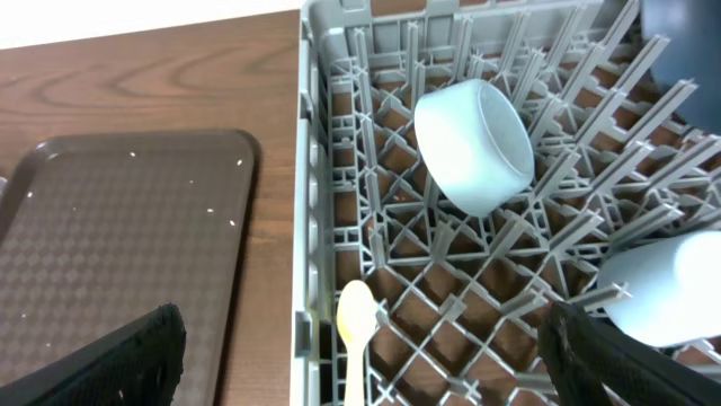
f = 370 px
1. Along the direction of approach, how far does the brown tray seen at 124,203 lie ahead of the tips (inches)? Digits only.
11.8
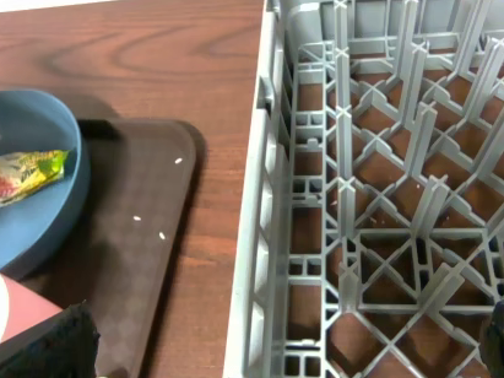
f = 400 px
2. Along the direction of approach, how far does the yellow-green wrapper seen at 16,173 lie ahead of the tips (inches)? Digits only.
10.2
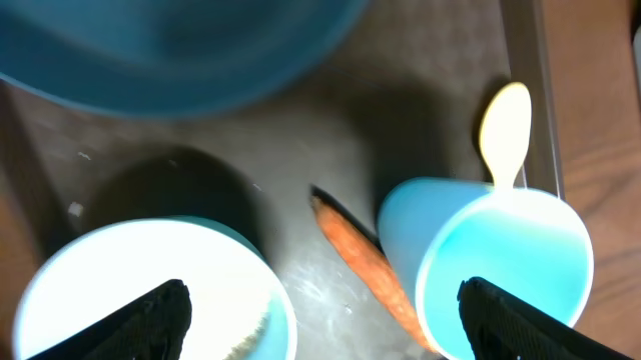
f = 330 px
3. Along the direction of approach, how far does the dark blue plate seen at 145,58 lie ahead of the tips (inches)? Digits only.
4.2
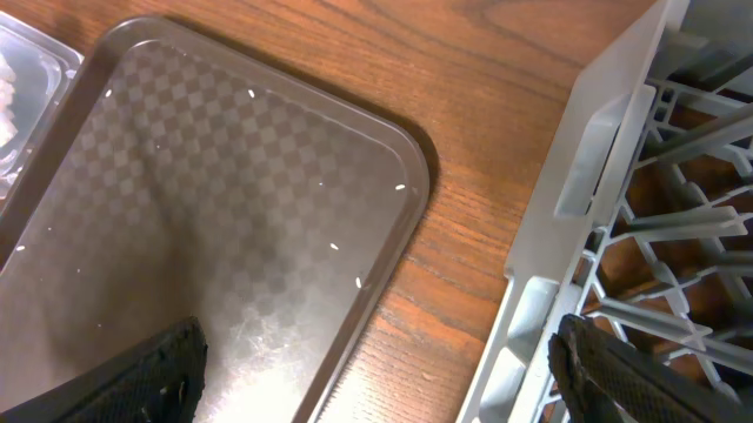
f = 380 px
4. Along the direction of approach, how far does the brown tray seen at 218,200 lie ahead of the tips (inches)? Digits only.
7.7
